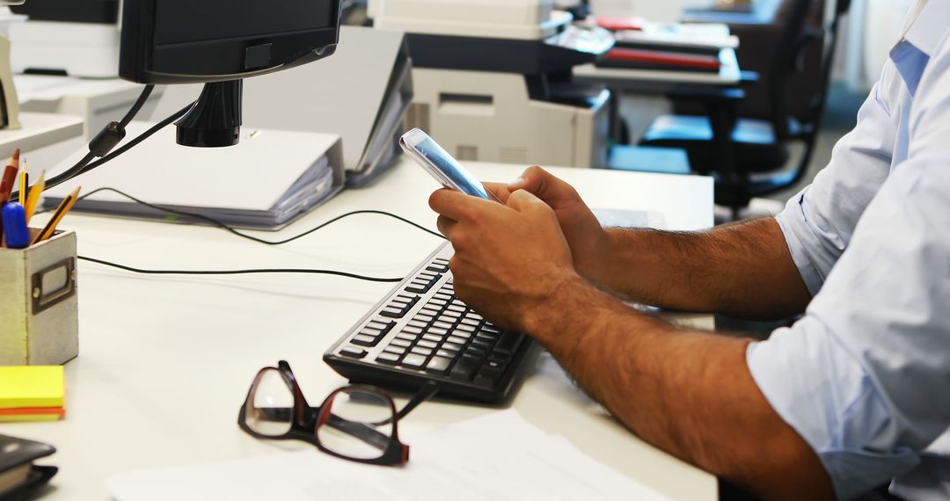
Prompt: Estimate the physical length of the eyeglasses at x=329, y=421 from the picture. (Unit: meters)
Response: 0.13 metres

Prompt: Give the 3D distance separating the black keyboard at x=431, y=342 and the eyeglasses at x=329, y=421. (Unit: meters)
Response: 0.13 metres

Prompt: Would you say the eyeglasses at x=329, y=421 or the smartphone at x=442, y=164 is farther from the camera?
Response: The smartphone

